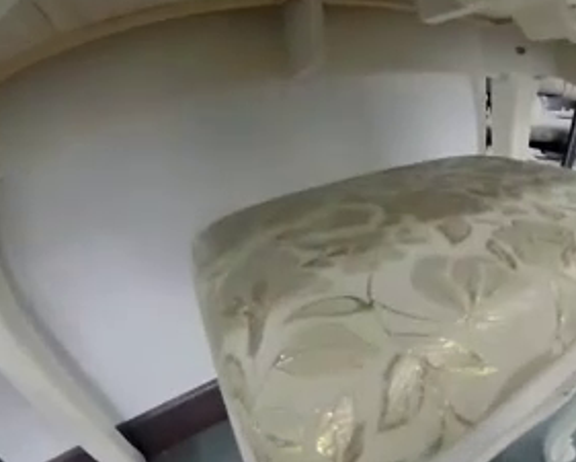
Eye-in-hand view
Question: Of the point at (220, 194) and the point at (193, 70), which has the smaller depth?
Answer: The point at (193, 70) is closer to the camera.

Question: The point at (517, 132) is how far from the point at (193, 70) (cm)?
Answer: Looks like 60.1 centimeters.

Question: How much distance separates the camera from the point at (517, 132) (cm)?
Answer: Roughly 56.4 centimeters from the viewpoint.

Question: Tell me which of the point at (242, 173) and the point at (132, 155) is more distant from the lens.
Answer: It would be the point at (242, 173).

Question: From the viewpoint of this shot, is the point at (396, 60) under 80 centimeters away? Answer yes or no.
Answer: yes

Question: What's the z-distance of the point at (415, 52) from the camera (cm)?
Answer: 48.2 centimeters or so.

Question: Distance between the point at (220, 194) and the point at (415, 52) please
Answer in cm.
Answer: Around 38.1 centimeters, point to point.

